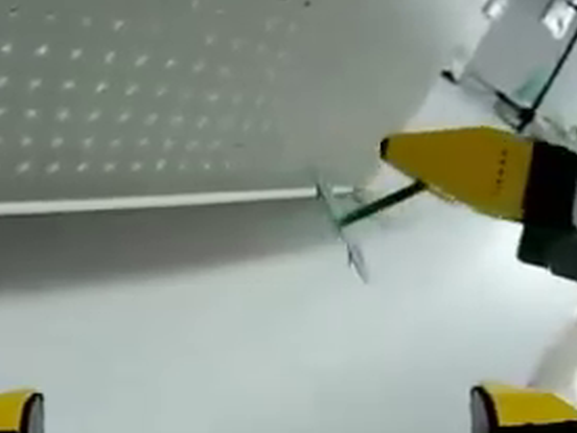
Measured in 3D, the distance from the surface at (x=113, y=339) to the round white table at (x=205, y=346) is 7 cm.
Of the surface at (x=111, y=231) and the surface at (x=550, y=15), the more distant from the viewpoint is the surface at (x=550, y=15).
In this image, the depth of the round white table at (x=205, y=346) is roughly 34 cm.
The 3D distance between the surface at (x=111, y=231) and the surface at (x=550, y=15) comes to 218 cm.
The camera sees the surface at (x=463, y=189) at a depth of 13 cm.
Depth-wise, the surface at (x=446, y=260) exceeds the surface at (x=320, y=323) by 20 cm.
